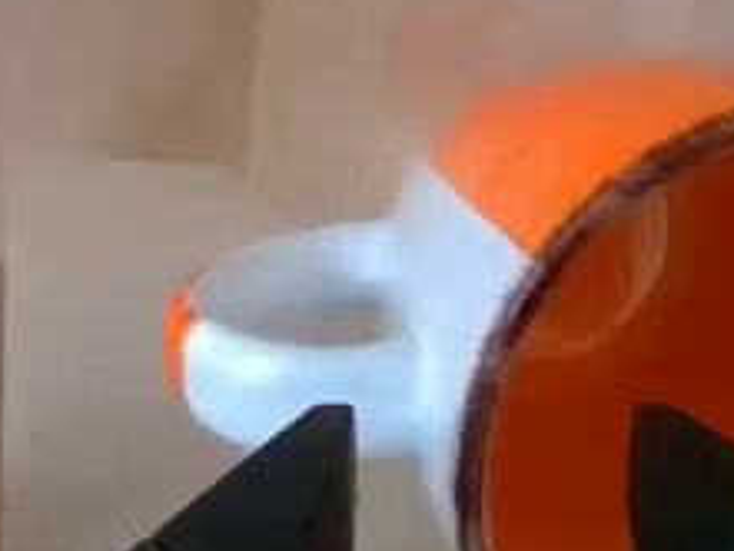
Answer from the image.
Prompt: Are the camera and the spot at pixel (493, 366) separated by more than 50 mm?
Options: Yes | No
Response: Yes

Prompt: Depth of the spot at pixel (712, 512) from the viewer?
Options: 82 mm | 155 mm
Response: 82 mm

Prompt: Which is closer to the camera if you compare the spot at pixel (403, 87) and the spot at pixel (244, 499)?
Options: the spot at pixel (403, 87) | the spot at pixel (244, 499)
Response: the spot at pixel (244, 499)

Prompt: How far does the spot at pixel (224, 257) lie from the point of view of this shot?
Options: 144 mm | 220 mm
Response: 220 mm

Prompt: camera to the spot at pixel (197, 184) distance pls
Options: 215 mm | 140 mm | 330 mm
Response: 215 mm

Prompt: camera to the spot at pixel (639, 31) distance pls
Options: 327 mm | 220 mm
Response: 220 mm

